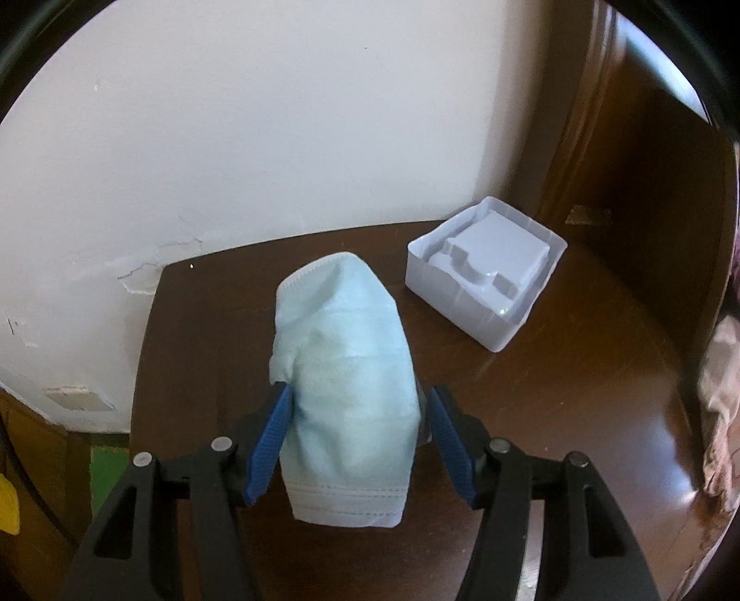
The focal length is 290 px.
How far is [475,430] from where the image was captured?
8.1 cm

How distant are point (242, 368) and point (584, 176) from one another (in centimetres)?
29.5

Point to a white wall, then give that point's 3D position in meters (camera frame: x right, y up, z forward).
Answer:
(277, 115), at (-0.048, 0.116, 0.130)

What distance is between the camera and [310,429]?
99 millimetres

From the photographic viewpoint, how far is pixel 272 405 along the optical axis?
0.309 feet

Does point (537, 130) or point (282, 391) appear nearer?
point (282, 391)

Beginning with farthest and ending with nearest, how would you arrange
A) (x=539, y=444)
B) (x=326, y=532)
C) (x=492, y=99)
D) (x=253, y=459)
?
1. (x=492, y=99)
2. (x=539, y=444)
3. (x=326, y=532)
4. (x=253, y=459)

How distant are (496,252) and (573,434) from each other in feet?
0.387

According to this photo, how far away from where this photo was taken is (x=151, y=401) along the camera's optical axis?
121 mm

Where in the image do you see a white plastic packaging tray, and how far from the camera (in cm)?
(486, 273), 14.1 cm

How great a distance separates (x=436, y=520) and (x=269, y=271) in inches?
6.83

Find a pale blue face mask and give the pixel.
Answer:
(347, 370)

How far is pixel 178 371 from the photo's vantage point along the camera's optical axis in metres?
0.134

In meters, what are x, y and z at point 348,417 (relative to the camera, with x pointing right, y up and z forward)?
(-0.004, -0.036, 0.095)

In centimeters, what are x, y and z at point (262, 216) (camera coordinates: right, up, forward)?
(-6.8, 7.0, 18.3)

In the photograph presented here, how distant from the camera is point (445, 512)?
3.81 inches

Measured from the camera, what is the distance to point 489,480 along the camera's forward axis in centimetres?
6.2

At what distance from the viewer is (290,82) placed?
115mm

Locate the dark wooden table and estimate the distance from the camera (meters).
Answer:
(577, 416), 0.121 meters

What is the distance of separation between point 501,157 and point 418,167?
74mm

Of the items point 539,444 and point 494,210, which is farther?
point 494,210
